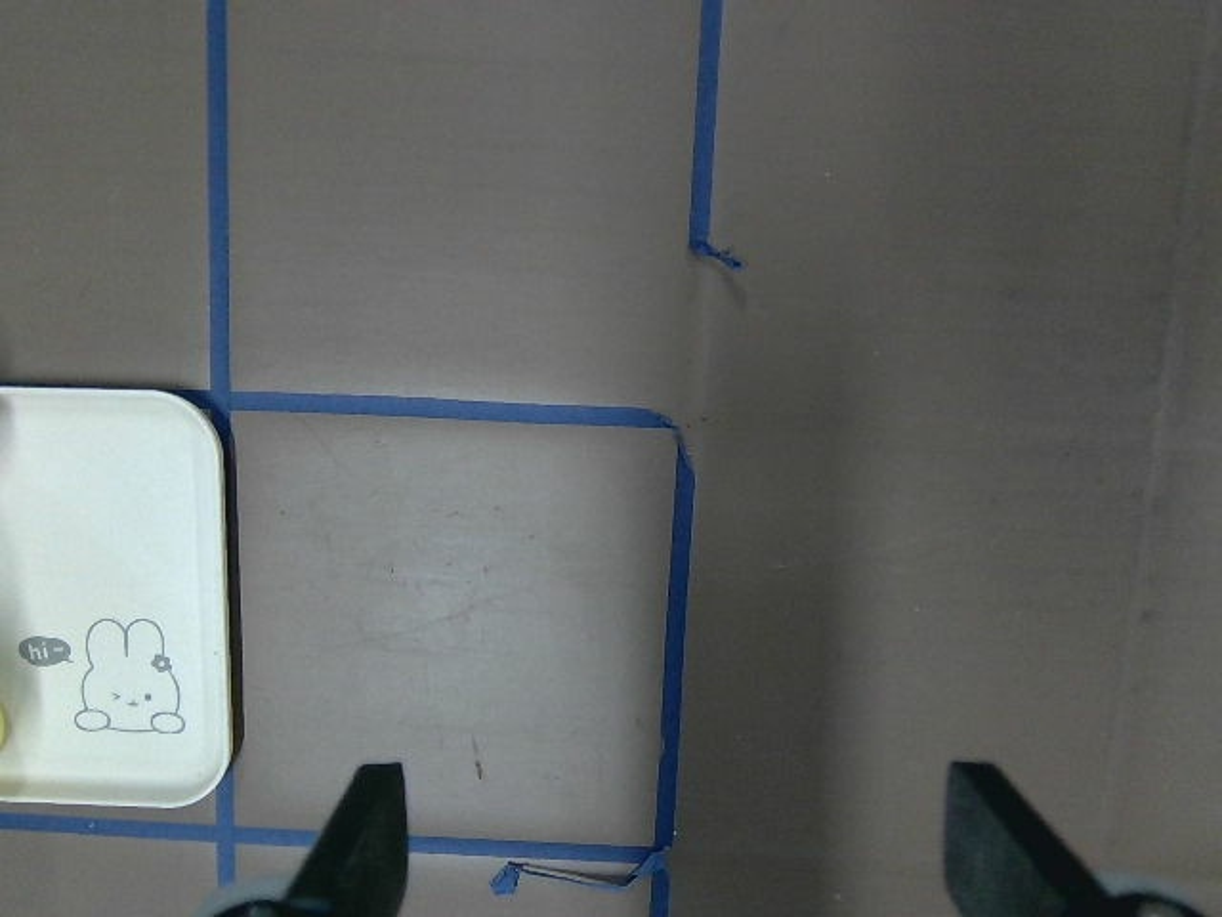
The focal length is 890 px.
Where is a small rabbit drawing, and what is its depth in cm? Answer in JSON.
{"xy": [128, 686], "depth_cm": 47.4}
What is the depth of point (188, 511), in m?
0.46
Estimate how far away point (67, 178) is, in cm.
44.0
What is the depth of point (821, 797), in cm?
48.1
